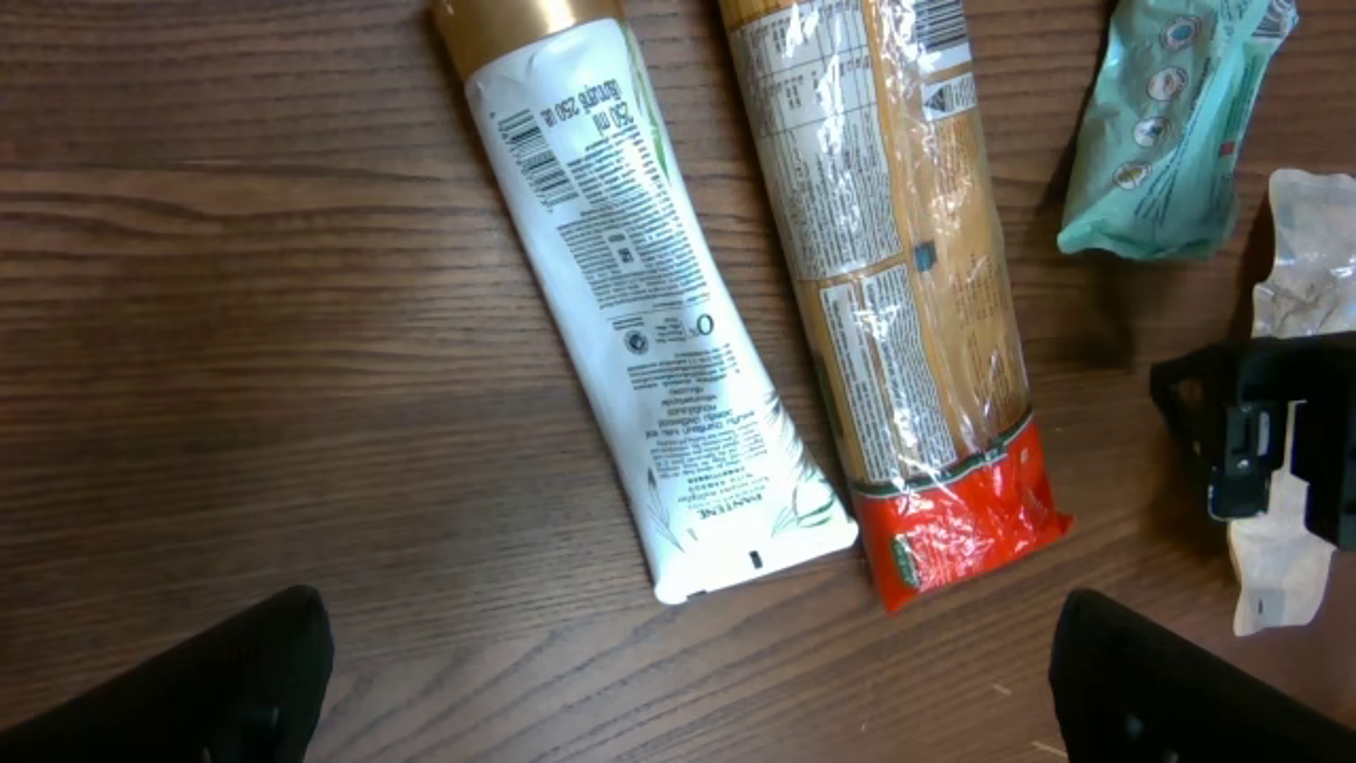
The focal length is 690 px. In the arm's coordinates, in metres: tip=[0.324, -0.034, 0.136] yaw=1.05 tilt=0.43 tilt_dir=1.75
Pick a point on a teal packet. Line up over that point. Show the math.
Teal packet: at (1170, 123)
Where the gripper would land: (533, 404)
Error right in the picture ≈ 0.240 m
Error up in the picture ≈ 0.103 m
Picture right, in the arm's axes = (cos(yaw), sin(yaw)) = (cos(1.05), sin(1.05)) = (0.498, 0.867)
Picture up, in the arm's axes = (-sin(yaw), cos(yaw)) = (-0.867, 0.498)
Move = error right × picture right + error up × picture up = 0.240 × (0.498, 0.867) + 0.103 × (-0.867, 0.498) = (0.030, 0.259) m
Target = tip + move = (0.324, -0.034) + (0.030, 0.259) = (0.354, 0.225) m
Distance to move = √(0.030² + 0.259²) = 0.261 m
Lined up to begin with (within 0.02 m)? 0.261 ≥ 0.02, so no
